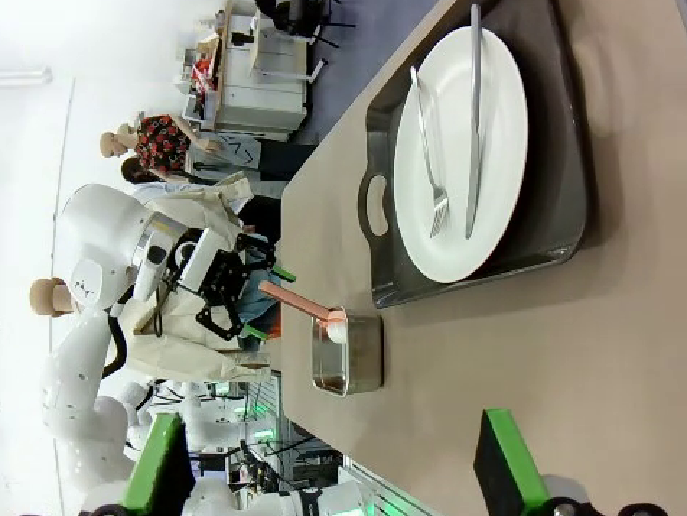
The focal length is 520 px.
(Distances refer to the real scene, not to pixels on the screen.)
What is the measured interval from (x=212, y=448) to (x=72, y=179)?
265.8cm

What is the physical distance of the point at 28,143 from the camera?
12.042 ft

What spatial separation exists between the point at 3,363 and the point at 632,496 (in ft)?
14.23

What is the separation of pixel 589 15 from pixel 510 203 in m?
0.17

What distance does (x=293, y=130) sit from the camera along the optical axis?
4.38 m

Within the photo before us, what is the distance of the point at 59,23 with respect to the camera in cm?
350.7

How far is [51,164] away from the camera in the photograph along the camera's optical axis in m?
3.73

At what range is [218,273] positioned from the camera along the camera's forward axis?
2.289 feet

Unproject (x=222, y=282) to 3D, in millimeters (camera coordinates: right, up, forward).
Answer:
(-166, -33, 708)

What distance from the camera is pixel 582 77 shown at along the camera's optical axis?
36.7 cm

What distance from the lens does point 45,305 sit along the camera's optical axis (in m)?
1.70

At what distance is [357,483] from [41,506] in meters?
3.69

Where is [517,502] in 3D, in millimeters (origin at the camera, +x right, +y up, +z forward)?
(36, -50, 96)

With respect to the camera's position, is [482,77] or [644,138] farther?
[482,77]

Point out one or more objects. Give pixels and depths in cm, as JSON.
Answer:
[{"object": "plate", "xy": [504, 132], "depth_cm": 44.0}, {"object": "table", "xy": [602, 364], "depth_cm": 34.0}]

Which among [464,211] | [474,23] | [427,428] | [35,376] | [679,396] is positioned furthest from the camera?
[35,376]

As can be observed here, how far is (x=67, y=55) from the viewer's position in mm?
3747

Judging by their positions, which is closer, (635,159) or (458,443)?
(635,159)
